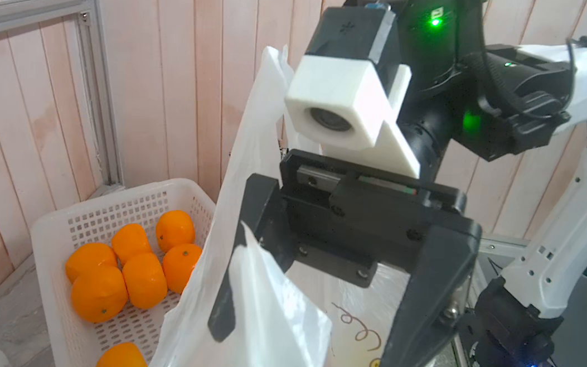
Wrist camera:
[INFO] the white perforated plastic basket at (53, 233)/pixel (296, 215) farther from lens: white perforated plastic basket at (53, 233)
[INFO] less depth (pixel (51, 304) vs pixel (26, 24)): pixel (51, 304)
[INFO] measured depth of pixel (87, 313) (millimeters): 520
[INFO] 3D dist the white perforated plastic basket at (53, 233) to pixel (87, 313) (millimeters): 137
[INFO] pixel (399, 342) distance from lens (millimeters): 154
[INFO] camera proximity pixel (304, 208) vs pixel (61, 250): pixel (304, 208)
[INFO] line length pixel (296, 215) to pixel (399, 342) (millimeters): 86
